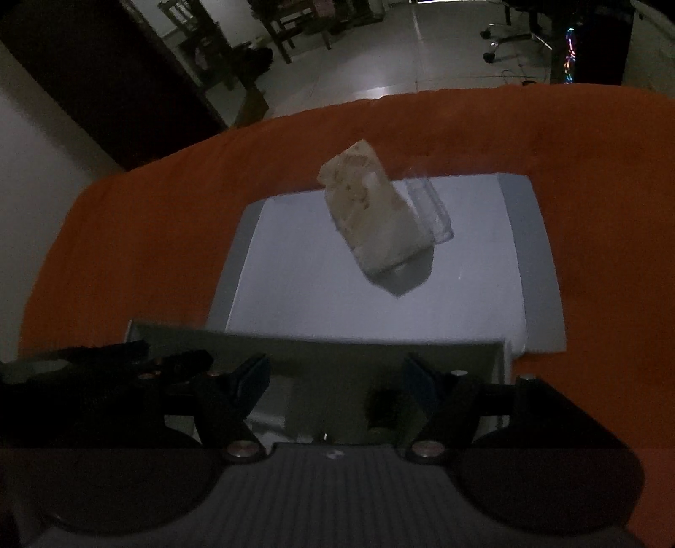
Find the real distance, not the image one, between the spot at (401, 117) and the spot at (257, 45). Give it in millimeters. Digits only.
2254
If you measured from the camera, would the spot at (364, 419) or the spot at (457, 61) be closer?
spot at (364, 419)
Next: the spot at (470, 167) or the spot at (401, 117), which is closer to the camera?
spot at (470, 167)
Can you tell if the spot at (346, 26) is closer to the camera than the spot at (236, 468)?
no
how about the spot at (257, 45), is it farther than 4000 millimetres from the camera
no
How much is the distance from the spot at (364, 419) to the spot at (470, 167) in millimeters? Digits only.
334
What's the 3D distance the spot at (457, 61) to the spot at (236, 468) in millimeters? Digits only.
1723
